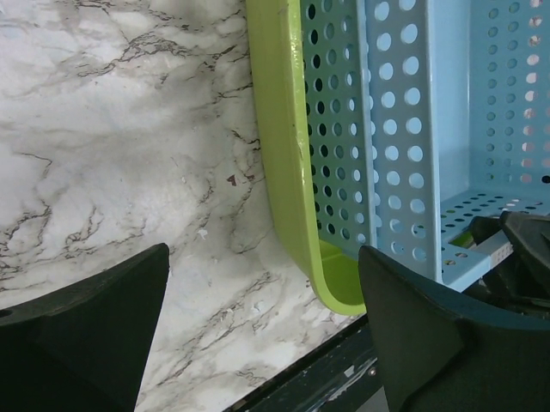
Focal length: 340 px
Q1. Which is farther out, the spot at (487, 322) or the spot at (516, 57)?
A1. the spot at (516, 57)

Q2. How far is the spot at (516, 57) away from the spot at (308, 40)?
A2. about 0.24 m

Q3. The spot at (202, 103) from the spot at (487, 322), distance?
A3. about 0.22 m

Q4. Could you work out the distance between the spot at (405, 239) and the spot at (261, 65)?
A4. about 0.15 m

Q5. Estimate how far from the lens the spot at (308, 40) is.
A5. about 0.22 m

